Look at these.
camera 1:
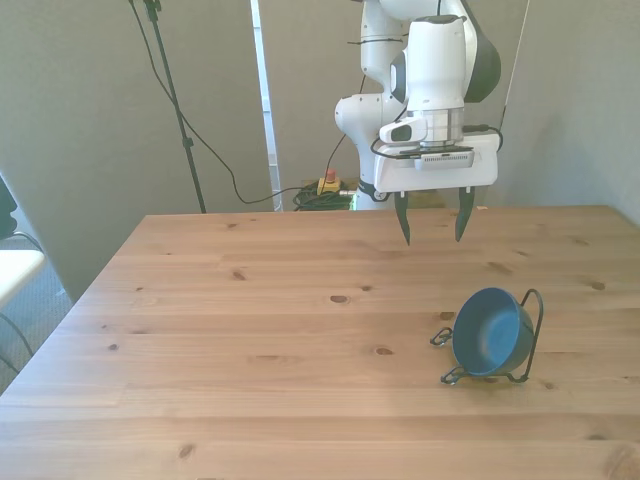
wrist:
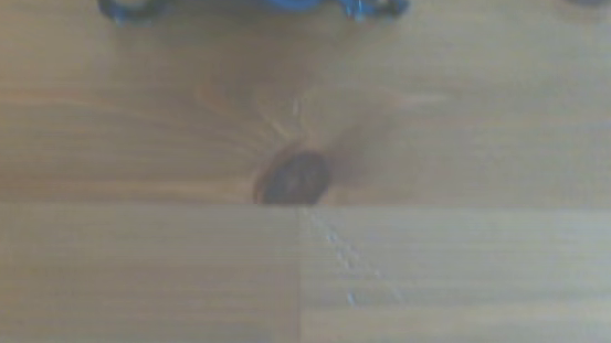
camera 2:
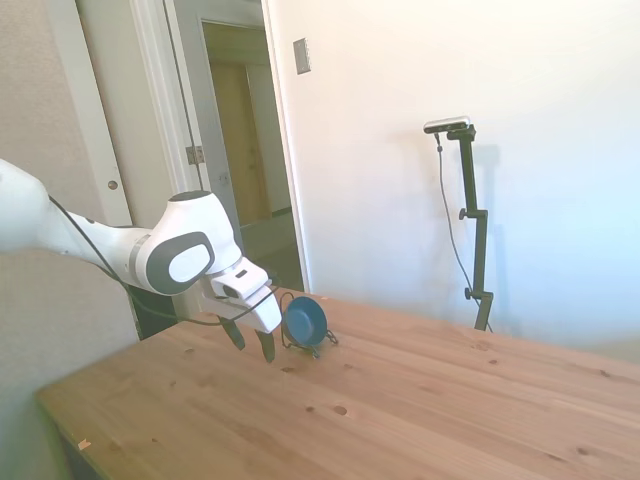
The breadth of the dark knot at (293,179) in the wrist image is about 2.7cm.
